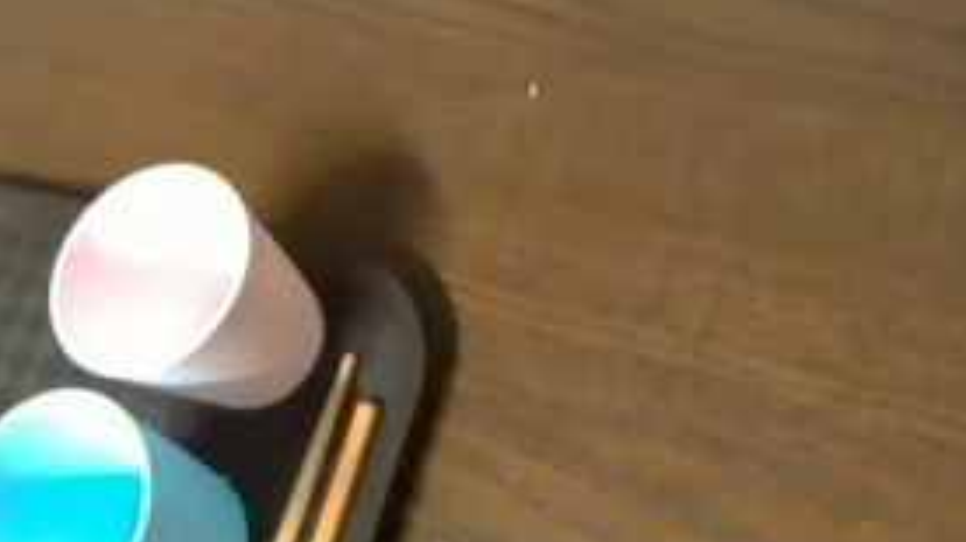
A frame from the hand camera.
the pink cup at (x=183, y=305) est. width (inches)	3.8
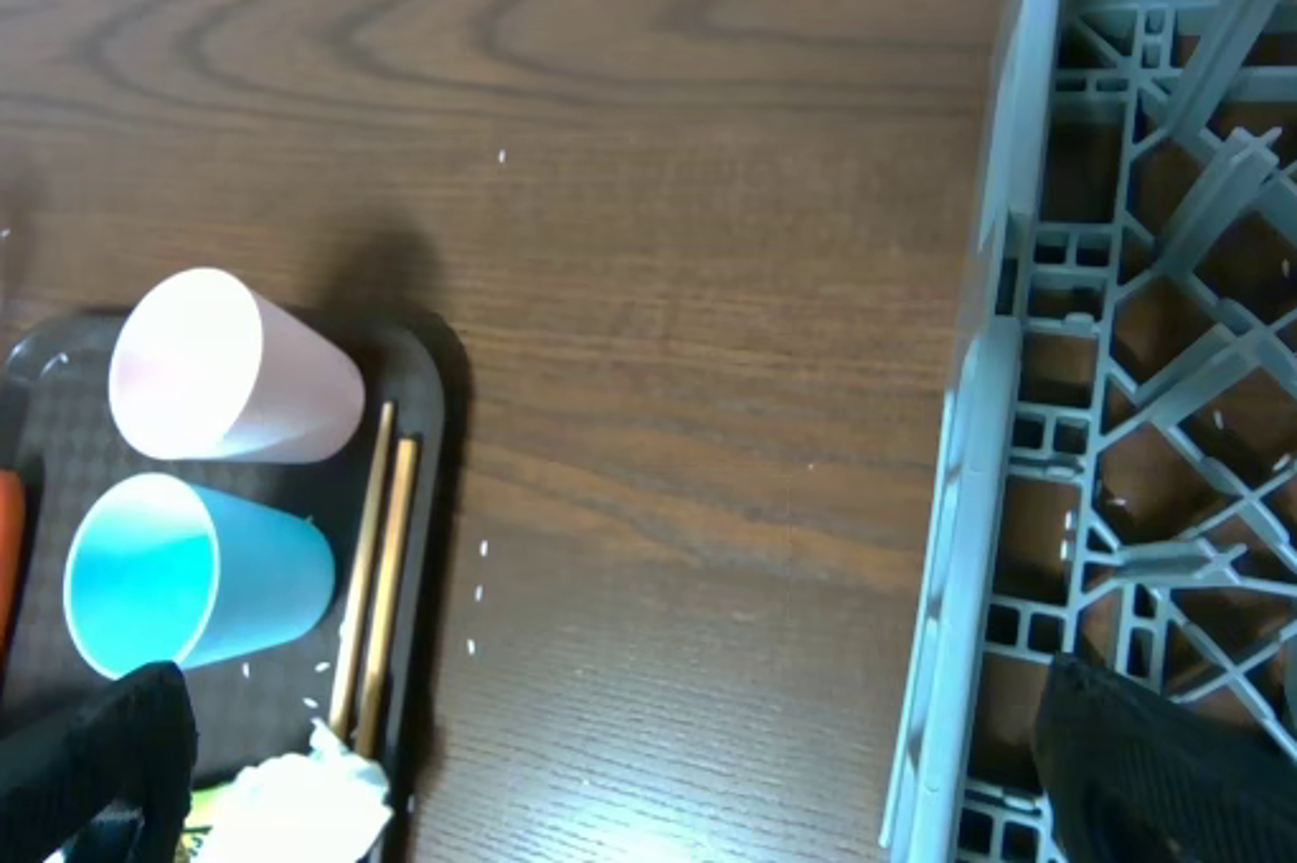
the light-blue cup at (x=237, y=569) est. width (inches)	2.6
